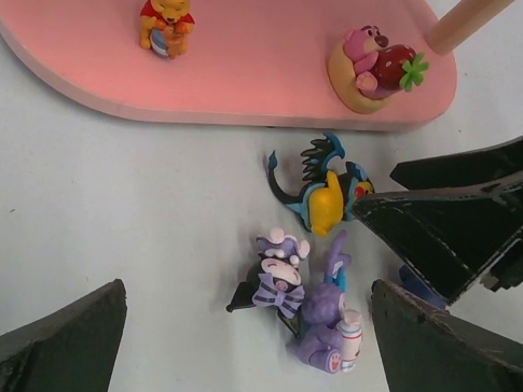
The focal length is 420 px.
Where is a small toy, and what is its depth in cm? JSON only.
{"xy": [167, 23], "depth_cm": 24.7}
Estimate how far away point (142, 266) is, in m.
0.254
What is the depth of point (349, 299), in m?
0.312
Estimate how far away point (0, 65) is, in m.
0.250
